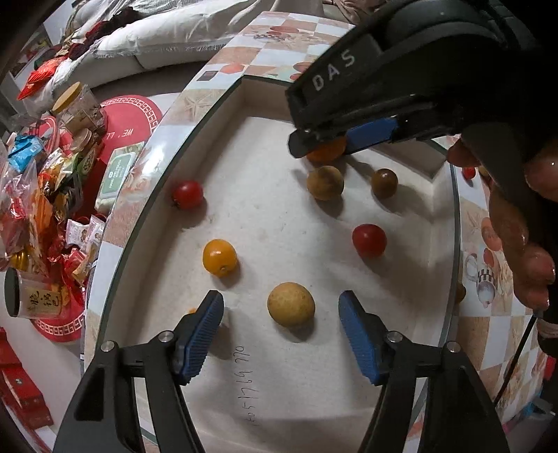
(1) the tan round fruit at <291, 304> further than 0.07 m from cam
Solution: yes
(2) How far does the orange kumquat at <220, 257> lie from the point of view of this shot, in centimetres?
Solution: 12.1
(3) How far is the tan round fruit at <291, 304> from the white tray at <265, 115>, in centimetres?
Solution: 16.7
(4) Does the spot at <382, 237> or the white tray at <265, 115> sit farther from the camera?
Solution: white tray at <265, 115>
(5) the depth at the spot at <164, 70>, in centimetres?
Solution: 97.5
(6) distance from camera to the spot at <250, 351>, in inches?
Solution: 4.8
